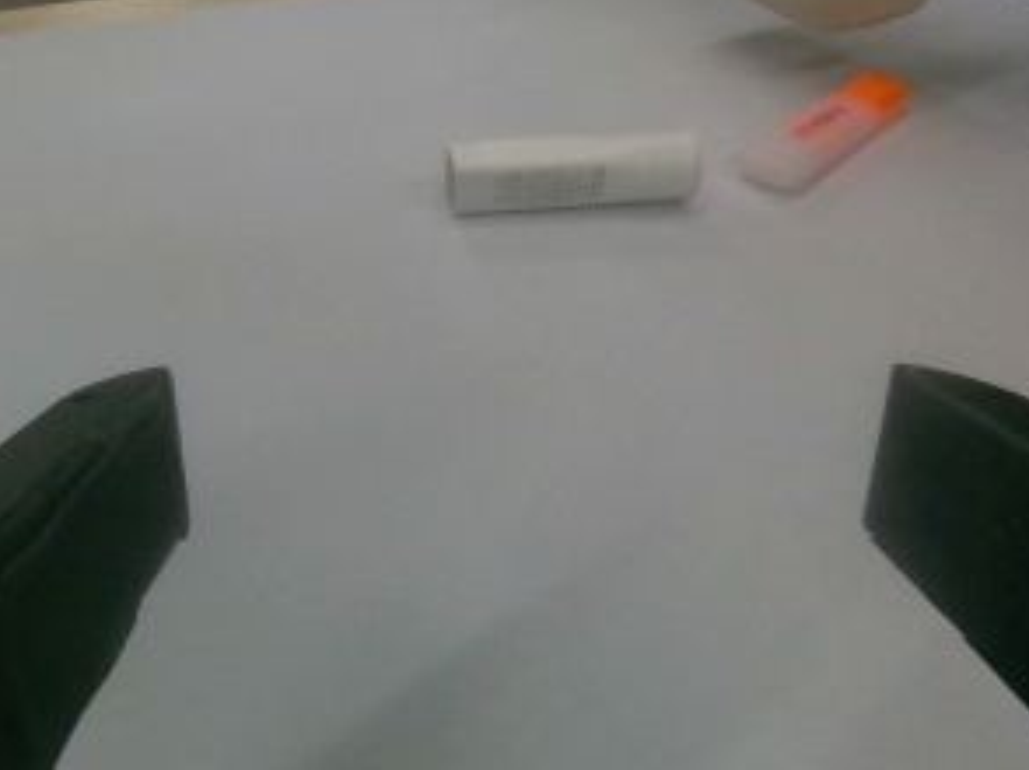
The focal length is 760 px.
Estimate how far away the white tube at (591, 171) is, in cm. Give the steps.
Actual size ≈ 9.0 cm
Endpoints: (445, 179), (700, 166)
Apparent size = √((700 − 445)² + (179 − 166)²) = 255 px
Distance = focal length × actual size / apparent size = 760 × 9.0 / 255 = 26.8 cm
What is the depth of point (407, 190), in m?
0.276
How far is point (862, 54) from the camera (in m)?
0.400
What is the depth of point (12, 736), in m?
0.060
